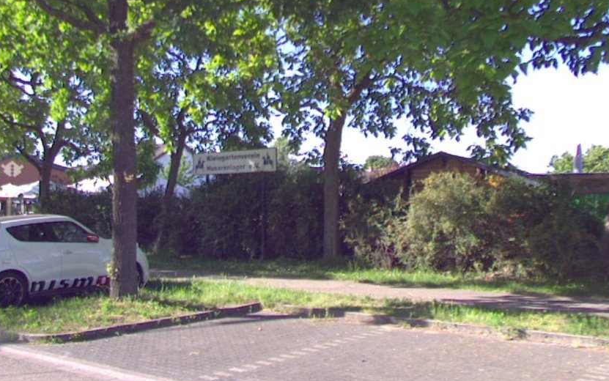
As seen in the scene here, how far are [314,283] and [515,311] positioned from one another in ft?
18.1

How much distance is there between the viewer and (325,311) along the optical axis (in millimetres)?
11100

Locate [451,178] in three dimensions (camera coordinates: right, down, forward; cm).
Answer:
(363, -29, 1875)

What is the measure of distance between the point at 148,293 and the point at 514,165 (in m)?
11.2

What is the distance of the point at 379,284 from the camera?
49.2 ft

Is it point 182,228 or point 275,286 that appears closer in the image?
point 275,286

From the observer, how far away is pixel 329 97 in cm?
1532

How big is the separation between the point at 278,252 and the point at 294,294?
6.24 meters

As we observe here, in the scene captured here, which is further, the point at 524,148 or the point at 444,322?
the point at 524,148

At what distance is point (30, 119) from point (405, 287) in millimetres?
14754

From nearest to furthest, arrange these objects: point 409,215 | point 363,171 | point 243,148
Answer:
1. point 409,215
2. point 363,171
3. point 243,148

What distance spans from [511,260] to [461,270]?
3.46ft

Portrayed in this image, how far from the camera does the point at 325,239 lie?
59.7 ft

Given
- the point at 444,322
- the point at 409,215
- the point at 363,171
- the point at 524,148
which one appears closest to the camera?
the point at 444,322

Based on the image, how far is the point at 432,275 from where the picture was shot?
15.2 metres

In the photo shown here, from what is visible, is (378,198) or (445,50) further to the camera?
(378,198)

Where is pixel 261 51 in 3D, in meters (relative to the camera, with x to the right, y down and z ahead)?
(-0.94, -2.88, 15.60)

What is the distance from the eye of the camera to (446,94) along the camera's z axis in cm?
1889

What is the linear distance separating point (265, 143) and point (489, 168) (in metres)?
7.45

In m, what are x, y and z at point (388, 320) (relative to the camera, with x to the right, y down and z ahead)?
(1.16, 1.78, 10.47)

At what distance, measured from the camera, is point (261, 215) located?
19552 mm

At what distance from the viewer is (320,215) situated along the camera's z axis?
18.6 m

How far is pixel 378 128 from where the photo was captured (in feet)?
76.7
